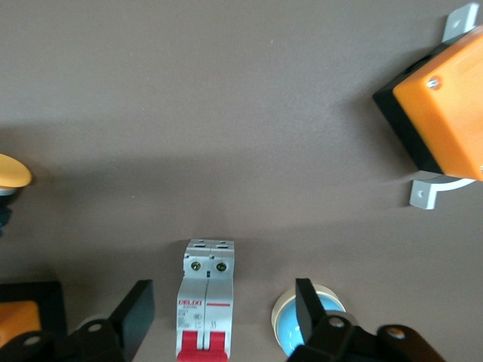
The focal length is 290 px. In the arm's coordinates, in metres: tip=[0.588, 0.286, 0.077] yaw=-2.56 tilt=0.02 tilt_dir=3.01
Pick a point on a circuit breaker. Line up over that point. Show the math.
Circuit breaker: at (206, 300)
Where the gripper would land: (226, 259)
Offset right in the image ≈ -0.012 m
Offset up in the image ≈ -0.017 m
Image right, in the arm's axes = (cos(yaw), sin(yaw)) = (cos(-2.56), sin(-2.56)) = (-0.836, -0.549)
Image up, in the arm's axes = (-sin(yaw), cos(yaw)) = (0.549, -0.836)
Move = offset right × image right + offset up × image up = -0.012 × (-0.836, -0.549) + (-0.017) × (0.549, -0.836) = (0.001, 0.021) m
Goal = tip + move = (0.588, 0.286) + (0.001, 0.021) = (0.589, 0.307) m
Distance to move = √(0.001² + 0.021²) = 0.021 m
Lined up to begin with (within 0.02 m)? 0.021 ≥ 0.02, so no
